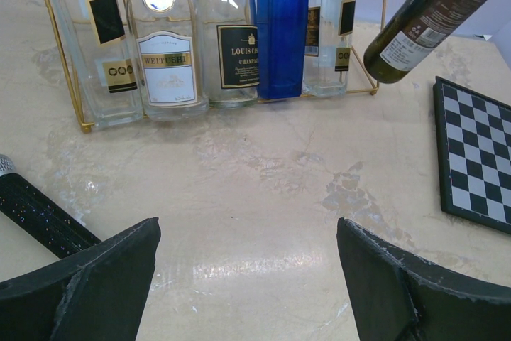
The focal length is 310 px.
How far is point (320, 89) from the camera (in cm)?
51.2
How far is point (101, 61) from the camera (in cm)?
35.7
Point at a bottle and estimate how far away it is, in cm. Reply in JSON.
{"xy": [160, 18], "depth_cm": 34.1}
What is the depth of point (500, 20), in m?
0.797
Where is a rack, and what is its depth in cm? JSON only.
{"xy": [87, 126], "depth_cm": 40.3}
